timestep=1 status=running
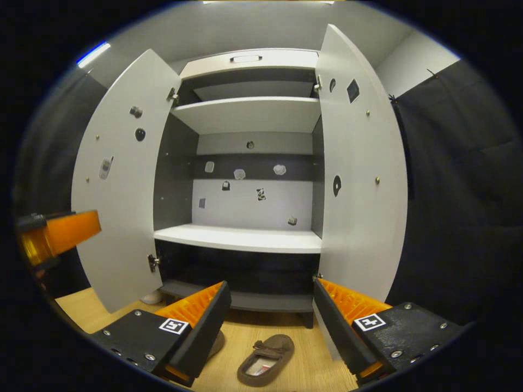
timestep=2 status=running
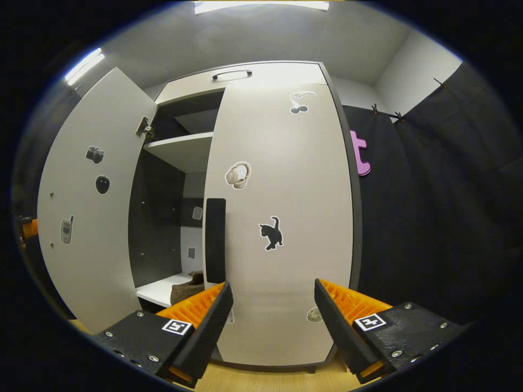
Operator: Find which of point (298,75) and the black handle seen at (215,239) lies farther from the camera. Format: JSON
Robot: {"answer": "point (298,75)"}
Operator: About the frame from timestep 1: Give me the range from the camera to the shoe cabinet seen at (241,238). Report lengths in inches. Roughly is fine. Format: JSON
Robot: {"answer_in": 19}
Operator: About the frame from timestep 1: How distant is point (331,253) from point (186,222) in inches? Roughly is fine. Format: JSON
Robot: {"answer_in": 22}
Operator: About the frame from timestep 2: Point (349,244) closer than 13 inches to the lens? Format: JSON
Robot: {"answer": true}
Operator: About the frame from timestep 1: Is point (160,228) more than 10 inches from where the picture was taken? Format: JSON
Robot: {"answer": true}
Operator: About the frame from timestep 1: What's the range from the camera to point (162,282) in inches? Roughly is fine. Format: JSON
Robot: {"answer_in": 16}
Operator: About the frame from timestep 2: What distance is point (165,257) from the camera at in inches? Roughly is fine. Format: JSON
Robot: {"answer_in": 20}
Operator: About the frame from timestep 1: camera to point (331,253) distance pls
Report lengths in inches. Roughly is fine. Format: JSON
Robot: {"answer_in": 12}
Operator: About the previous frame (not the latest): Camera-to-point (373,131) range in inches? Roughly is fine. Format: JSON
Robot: {"answer_in": 6}
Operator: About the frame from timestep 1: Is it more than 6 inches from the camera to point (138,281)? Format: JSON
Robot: {"answer": true}
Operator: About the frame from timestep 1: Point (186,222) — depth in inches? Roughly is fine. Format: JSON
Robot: {"answer_in": 26}
